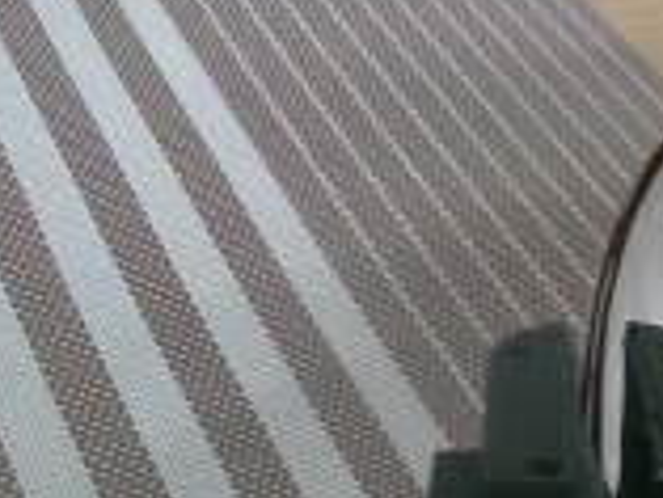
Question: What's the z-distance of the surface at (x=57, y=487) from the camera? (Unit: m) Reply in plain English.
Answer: The distance from the camera to the surface at (x=57, y=487) is 0.18 m.

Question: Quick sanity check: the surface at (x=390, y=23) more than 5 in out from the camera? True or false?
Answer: True

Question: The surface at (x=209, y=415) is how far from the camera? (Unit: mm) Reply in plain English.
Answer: The estimated depth of the surface at (x=209, y=415) from the camera is 193 mm.

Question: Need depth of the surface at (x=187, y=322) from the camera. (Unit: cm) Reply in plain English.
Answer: From the lens, the surface at (x=187, y=322) is about 21 cm away.

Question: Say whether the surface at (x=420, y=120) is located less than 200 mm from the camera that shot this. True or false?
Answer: False

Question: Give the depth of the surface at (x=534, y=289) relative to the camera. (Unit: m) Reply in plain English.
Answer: The surface at (x=534, y=289) appears at a camera distance of 0.23 m.

